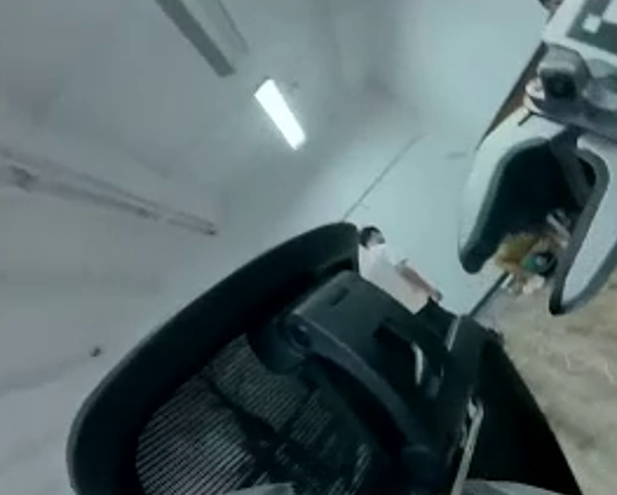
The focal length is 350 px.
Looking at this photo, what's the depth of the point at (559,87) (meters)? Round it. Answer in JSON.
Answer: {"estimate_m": 0.17}
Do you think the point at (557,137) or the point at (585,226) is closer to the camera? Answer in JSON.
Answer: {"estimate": "point at (585,226)"}
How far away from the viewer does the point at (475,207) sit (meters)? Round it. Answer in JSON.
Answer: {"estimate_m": 0.21}
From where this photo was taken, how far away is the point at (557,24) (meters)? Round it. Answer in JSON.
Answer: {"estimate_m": 0.16}
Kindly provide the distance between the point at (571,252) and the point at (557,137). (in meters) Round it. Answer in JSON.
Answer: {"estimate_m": 0.08}
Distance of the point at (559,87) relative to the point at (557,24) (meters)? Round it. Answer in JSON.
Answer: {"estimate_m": 0.04}
